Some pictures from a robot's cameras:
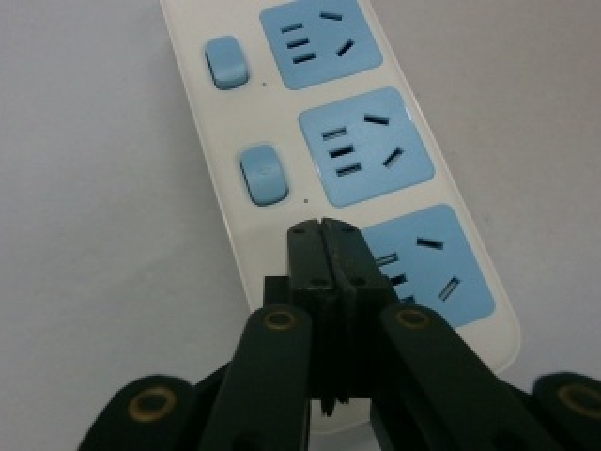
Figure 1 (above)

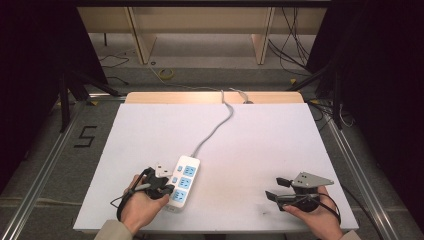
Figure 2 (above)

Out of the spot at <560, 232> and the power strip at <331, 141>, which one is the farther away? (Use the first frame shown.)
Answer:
spot at <560, 232>
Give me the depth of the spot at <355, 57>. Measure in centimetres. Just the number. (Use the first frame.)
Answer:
13.7
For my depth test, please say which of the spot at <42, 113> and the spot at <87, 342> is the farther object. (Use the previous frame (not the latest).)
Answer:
spot at <42, 113>
